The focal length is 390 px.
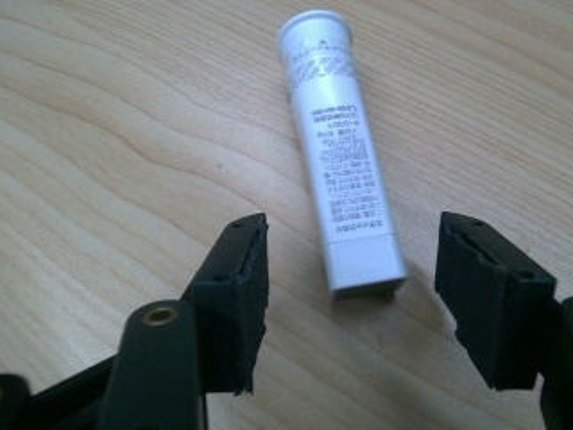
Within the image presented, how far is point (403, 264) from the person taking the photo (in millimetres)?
94

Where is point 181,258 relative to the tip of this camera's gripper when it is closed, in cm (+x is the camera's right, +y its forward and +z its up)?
(-5.0, 1.0, -0.7)

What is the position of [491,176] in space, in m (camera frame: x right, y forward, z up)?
(0.068, 0.123, 0.013)

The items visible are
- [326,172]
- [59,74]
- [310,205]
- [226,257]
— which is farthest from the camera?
[59,74]

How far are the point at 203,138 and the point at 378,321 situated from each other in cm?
8.4

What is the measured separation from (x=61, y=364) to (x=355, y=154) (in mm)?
99

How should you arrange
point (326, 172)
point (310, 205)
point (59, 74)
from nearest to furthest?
point (326, 172) → point (310, 205) → point (59, 74)

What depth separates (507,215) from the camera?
0.117m

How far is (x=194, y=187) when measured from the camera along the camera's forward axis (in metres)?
0.131

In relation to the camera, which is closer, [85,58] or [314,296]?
[314,296]

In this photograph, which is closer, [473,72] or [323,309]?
[323,309]

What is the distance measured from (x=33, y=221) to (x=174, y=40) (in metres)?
0.085

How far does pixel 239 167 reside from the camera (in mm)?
133

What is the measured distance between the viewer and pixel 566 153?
0.124 m

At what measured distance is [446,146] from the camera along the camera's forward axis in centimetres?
12.9

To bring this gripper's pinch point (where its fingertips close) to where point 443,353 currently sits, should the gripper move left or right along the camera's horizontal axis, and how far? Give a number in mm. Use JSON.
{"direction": "right", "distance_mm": 24}

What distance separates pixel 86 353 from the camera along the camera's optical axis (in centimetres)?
11.2

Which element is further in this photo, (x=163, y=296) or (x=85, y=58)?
(x=85, y=58)

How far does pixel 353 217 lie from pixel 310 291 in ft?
0.091

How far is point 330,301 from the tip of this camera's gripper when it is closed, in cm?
1.9

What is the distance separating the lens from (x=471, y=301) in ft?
0.246

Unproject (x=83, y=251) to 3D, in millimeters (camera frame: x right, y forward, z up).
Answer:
(-62, 125, -11)

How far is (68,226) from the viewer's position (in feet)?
0.424

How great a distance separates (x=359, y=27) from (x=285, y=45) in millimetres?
46

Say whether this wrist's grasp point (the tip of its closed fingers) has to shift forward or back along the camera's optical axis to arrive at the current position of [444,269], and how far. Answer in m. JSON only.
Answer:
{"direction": "back", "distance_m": 0.024}

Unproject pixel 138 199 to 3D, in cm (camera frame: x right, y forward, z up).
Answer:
(-4.8, 13.1, 0.5)

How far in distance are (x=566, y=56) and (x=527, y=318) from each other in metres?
0.130
